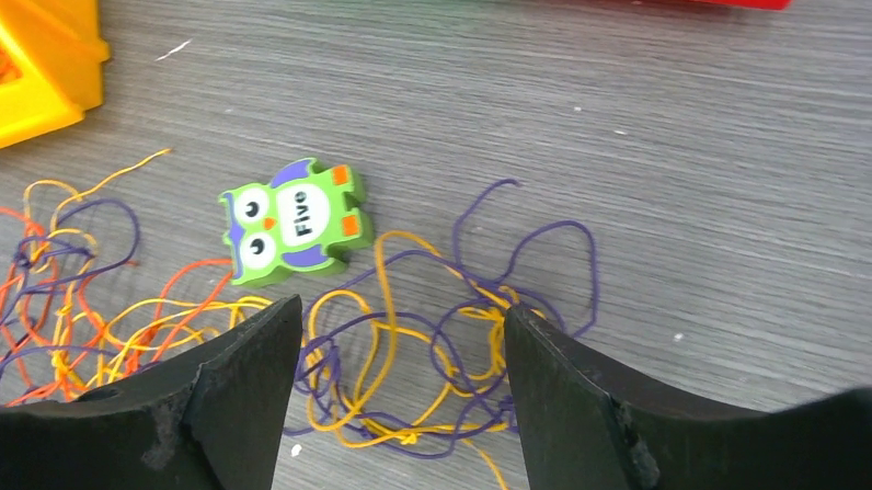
Input: In the displayed image, does the owl toy lie down or up relative to the orange bin @ x=25, y=47?
Output: down
Input: Going by the photo, to move the orange bin @ x=25, y=47 to where the owl toy is, would you go right or left?
Output: right
